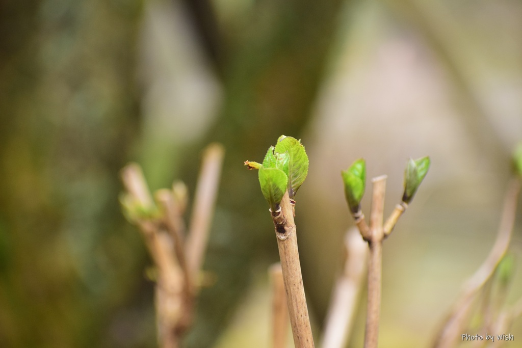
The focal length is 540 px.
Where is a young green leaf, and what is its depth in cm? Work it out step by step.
Position in the image: (294, 162)
Endpoints: (289, 136), (293, 198)
Span in the image = sqrt((293 - 289)^2 + (198 - 136)^2) = 62 px
Physical span: about 2.1 cm
Distance from the camera = focal length * physical span / span in the image = 540 * 2.1 / 62 = 18.3 cm
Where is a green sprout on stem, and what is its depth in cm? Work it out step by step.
Position in the image: (282, 170)
Endpoints: (270, 209), (294, 138)
Span in the image = sqrt((294 - 270)^2 + (209 - 138)^2) = 75 px
Physical span: about 2.5 cm
Distance from the camera = focal length * physical span / span in the image = 540 * 2.5 / 75 = 18.0 cm
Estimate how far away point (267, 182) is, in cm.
16.9
